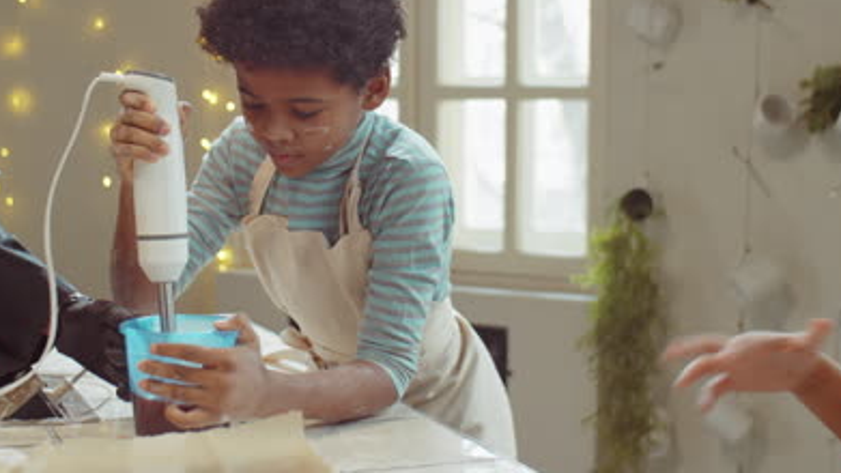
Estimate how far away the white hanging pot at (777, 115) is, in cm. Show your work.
Edges: (774, 93), (774, 137)
True size ~ 8.9 cm
Apparent size = 137 - 93 = 44 px
Focal length ~ 1120 px
Distance from the camera = focal length * true size / apparent size = 1120 * 8.9 / 44 = 226.5 cm
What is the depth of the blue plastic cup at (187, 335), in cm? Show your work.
Edges: (120, 331), (237, 331)
True size ~ 10.6 cm
Apparent size = 237 - 120 = 117 px
Distance from the camera = focal length * true size / apparent size = 1120 * 10.6 / 117 = 101.5 cm
